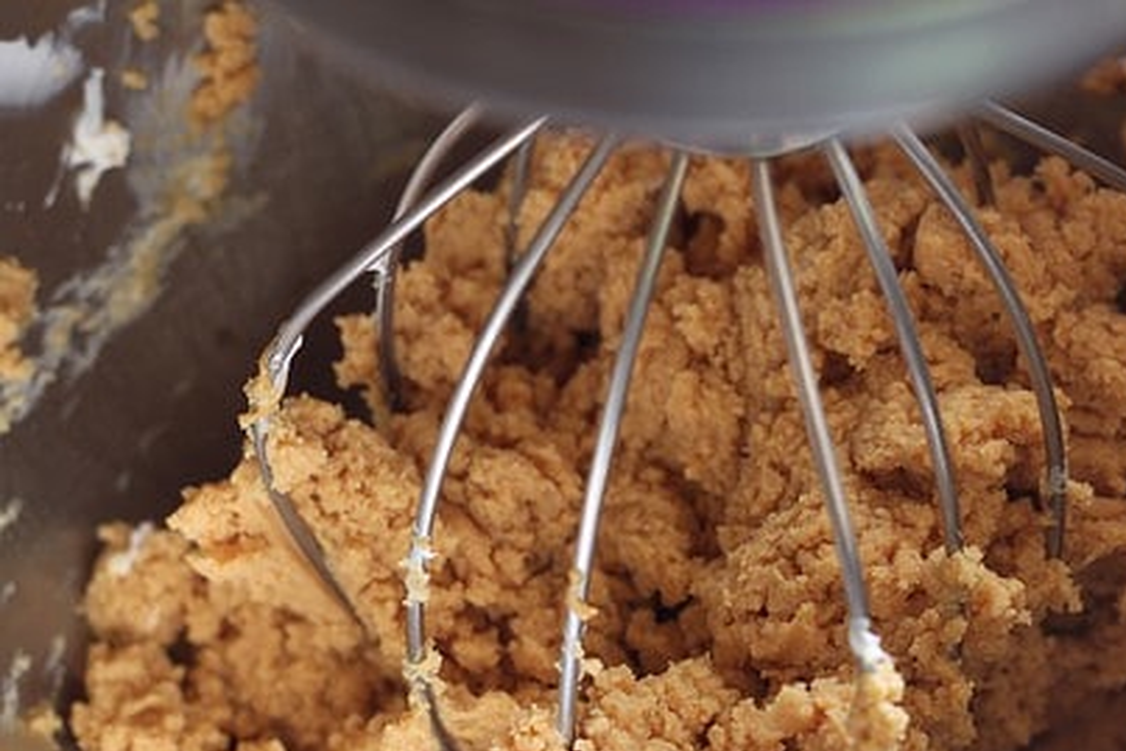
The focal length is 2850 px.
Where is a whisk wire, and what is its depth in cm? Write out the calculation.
Position in the image: (607, 448)
Edge pixels: (563, 738), (680, 152)
Size in pixels = √((680 − 563)² + (738 − 152)²) = 598 px
True size ≈ 8.5 cm
Distance from the camera = focal length × true size / size in pixels = 2850 × 8.5 / 598 = 40.5 cm
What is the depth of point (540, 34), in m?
0.29
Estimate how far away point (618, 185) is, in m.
0.46
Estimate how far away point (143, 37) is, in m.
0.46
